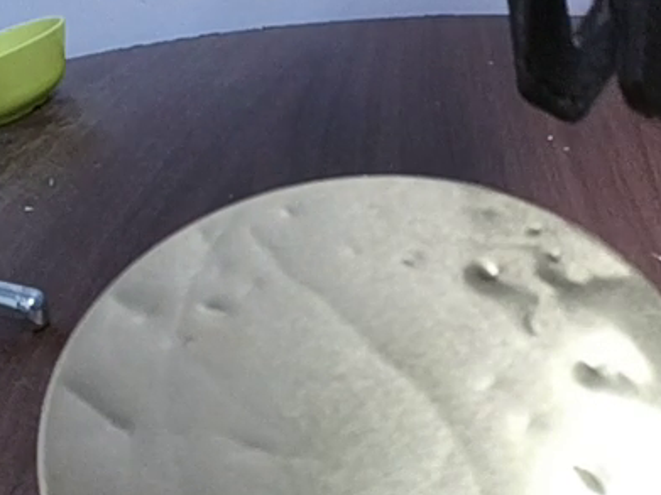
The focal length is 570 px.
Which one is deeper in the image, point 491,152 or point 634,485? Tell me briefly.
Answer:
When point 634,485 and point 491,152 are compared by camera distance, the farther is point 491,152.
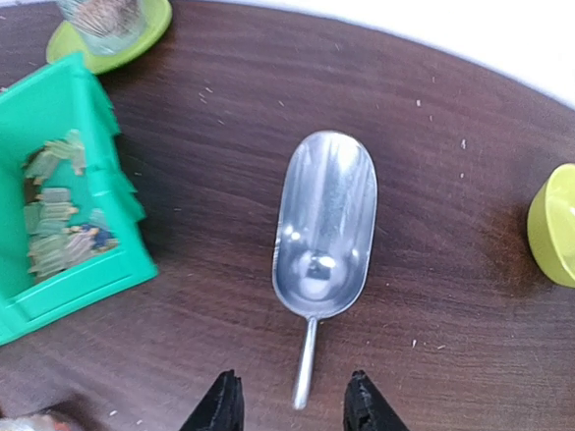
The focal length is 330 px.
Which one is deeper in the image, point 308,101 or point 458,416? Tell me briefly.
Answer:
When point 458,416 and point 308,101 are compared by camera distance, the farther is point 308,101.
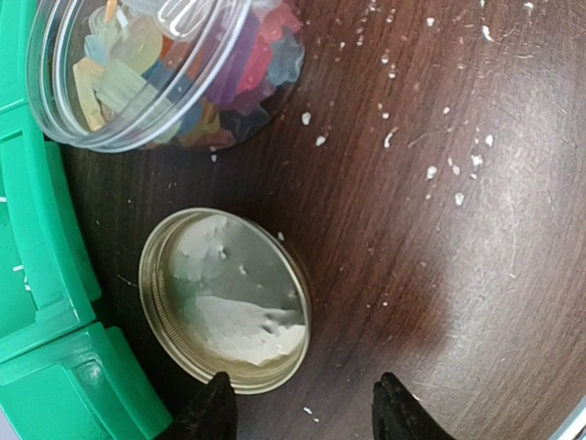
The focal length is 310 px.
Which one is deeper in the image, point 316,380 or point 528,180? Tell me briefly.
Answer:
When point 528,180 and point 316,380 are compared by camera distance, the farther is point 316,380.
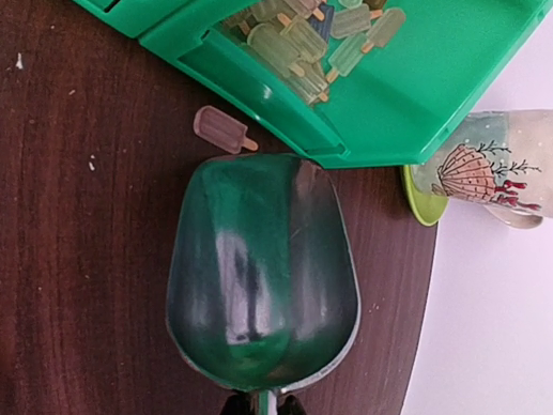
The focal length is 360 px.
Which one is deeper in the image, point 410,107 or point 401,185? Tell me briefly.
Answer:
When point 401,185 and point 410,107 are compared by camera distance, the farther is point 401,185.
